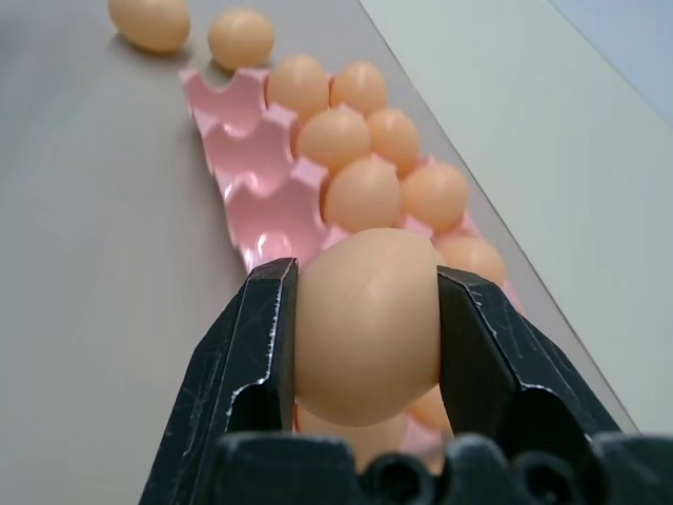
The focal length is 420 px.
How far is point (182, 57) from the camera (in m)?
0.29
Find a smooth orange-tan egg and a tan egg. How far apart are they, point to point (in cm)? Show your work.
Smooth orange-tan egg: at (363, 199), depth ~ 20.9 cm
Tan egg: at (242, 37), depth ~ 27.3 cm
Difference in the image plane ~ 13.8 cm
Depth difference = 27.3 - 20.9 = 6.4 cm
Straight-line distance = sqrt(difference in the image plane**2 + depth difference**2) = sqrt(13.8**2 + 6.4**2) = 15.2 cm
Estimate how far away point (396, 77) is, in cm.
36.7
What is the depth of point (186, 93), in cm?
23.8
